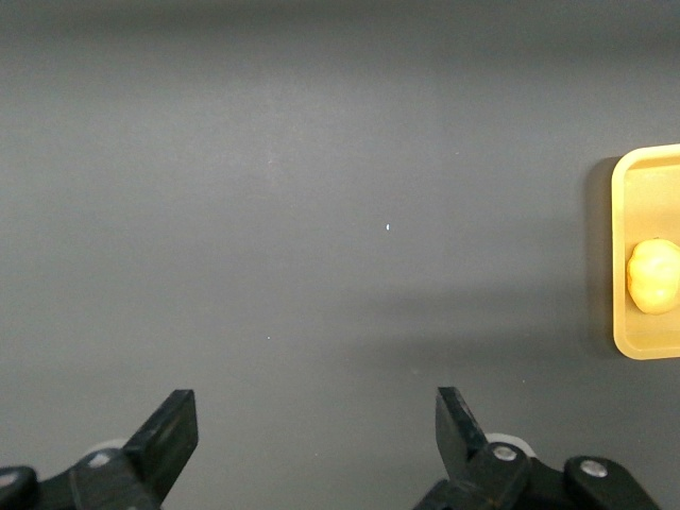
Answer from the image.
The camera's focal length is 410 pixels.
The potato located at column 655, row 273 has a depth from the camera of forty-nine centimetres.
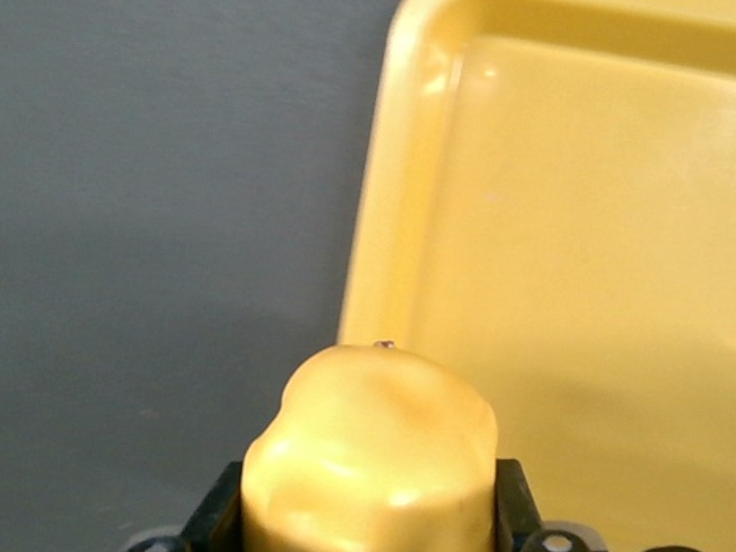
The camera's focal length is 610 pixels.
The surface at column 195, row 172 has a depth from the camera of twenty-nine centimetres.
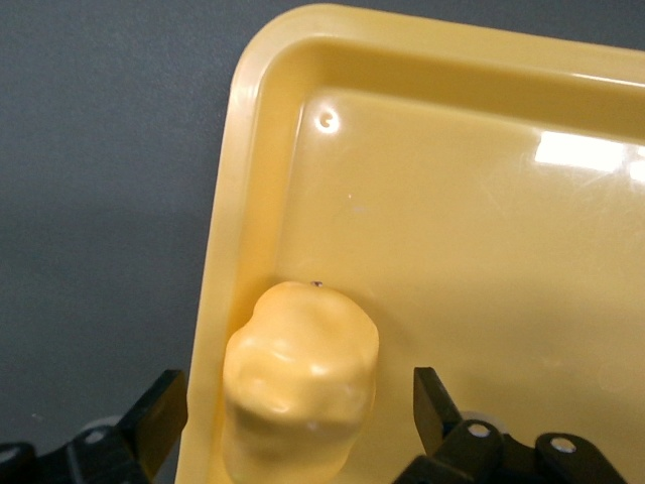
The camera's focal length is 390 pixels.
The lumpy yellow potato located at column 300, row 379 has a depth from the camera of fifteen centimetres.
